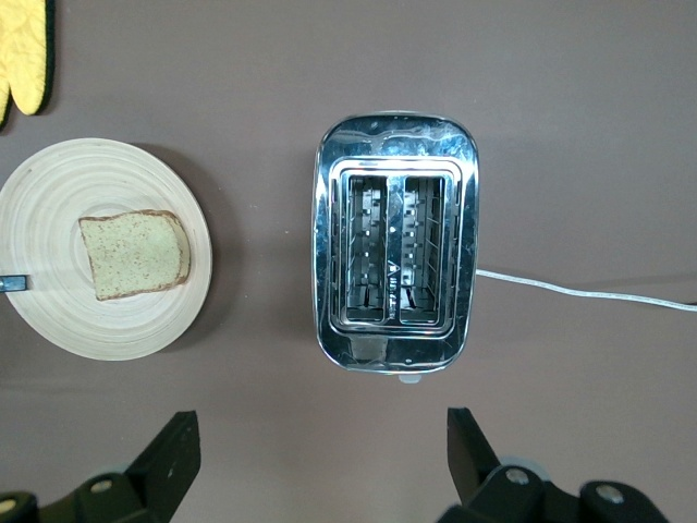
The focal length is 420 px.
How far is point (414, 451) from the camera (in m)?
0.622
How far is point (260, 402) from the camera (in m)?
0.625
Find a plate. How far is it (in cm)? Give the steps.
Pixel: (88, 177)
Edges: (106, 140), (106, 359)
Size in pixels = 359 - 140 = 219 px
Real size: about 30.0 cm
Distance = focal length * real size / size in pixels = 420 * 30.0 / 219 = 57.5 cm
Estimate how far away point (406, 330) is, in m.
0.408
